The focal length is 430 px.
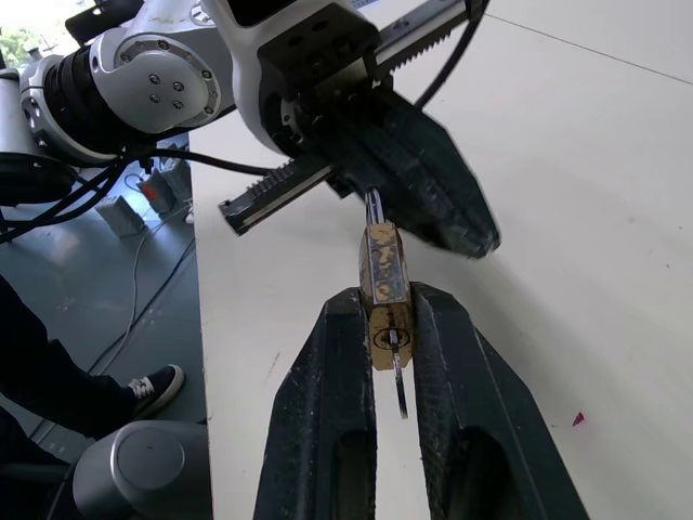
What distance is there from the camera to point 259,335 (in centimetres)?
27.2

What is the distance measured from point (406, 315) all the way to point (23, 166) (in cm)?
24.2

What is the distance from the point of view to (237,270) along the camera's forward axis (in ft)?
1.050

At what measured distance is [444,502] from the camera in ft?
0.215

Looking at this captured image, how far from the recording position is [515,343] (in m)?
0.213

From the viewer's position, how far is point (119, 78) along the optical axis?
210 millimetres

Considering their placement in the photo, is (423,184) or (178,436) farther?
(178,436)

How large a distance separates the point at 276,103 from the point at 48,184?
6.73 inches

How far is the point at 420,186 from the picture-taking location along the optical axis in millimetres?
121

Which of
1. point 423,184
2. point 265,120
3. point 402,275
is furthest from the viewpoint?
point 265,120

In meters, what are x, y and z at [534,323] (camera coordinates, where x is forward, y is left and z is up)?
(0.217, -0.099, -0.032)

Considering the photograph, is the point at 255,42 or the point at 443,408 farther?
the point at 255,42

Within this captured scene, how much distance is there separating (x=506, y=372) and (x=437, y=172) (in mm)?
69

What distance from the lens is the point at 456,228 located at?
0.112m

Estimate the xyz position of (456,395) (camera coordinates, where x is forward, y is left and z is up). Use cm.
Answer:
(6.4, -1.7, -2.0)

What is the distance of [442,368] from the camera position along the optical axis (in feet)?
0.227

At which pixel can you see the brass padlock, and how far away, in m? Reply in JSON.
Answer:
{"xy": [384, 284], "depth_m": 0.093}

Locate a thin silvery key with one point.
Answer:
[400, 393]

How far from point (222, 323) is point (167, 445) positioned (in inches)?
5.54
